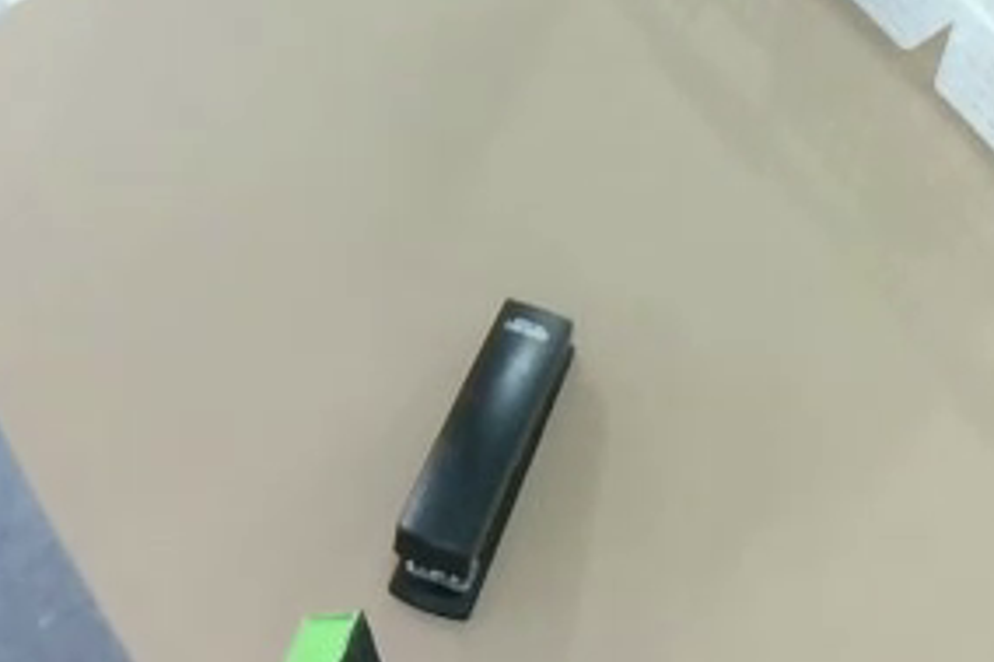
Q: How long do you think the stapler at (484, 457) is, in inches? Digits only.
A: 4.7
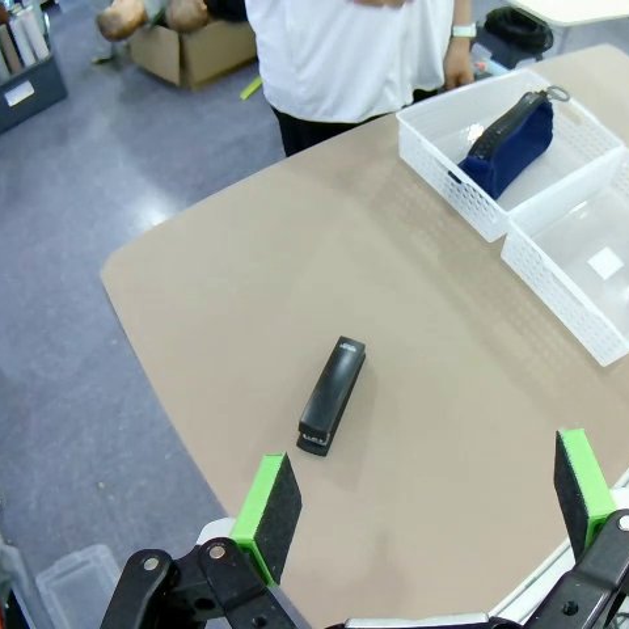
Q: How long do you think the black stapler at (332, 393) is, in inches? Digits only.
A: 4.8
